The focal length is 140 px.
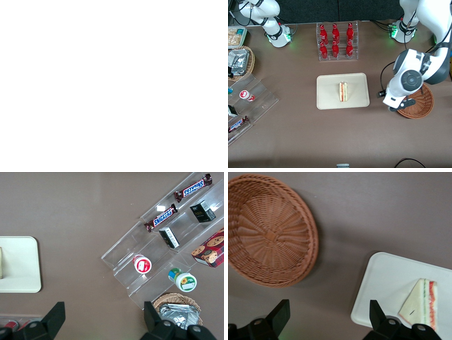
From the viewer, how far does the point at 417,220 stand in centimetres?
34.4

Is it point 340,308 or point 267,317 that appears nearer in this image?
point 267,317

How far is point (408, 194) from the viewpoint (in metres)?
0.327

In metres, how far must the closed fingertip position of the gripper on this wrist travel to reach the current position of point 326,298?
0.305

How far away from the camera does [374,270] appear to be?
399 mm

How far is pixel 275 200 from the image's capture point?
35.6 centimetres

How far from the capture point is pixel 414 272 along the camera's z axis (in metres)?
0.388

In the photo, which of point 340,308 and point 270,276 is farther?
point 340,308

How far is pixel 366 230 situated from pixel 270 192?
269 mm

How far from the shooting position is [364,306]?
17.58 inches

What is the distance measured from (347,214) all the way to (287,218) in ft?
0.534

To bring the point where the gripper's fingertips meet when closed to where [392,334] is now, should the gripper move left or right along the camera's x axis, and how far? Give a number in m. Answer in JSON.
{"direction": "right", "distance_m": 0.046}

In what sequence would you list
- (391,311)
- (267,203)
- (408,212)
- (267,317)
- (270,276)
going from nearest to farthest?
(267,317) < (408,212) < (267,203) < (270,276) < (391,311)

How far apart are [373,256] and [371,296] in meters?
0.134

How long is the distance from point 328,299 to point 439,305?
348mm

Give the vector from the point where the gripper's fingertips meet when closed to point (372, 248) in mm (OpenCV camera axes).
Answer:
(101, -78, 217)

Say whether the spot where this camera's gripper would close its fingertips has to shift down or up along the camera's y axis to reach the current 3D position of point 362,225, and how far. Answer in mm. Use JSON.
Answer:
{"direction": "up", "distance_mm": 138}

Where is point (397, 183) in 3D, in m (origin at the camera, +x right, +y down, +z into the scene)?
(0.135, -0.177, 0.323)

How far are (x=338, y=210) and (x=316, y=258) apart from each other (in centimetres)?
15.3

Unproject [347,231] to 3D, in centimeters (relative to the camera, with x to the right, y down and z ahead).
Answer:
(1.8, -7.2, 37.3)

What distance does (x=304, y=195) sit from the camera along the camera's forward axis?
35.3cm

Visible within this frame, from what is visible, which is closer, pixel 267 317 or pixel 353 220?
pixel 267 317

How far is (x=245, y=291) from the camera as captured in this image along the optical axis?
0.486 metres

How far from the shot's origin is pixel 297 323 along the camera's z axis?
0.508m

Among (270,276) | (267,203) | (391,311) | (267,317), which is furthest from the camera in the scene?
(391,311)

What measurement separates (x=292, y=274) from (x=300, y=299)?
0.370 feet

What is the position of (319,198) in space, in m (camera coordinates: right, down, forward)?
(-0.056, -0.155, 0.352)
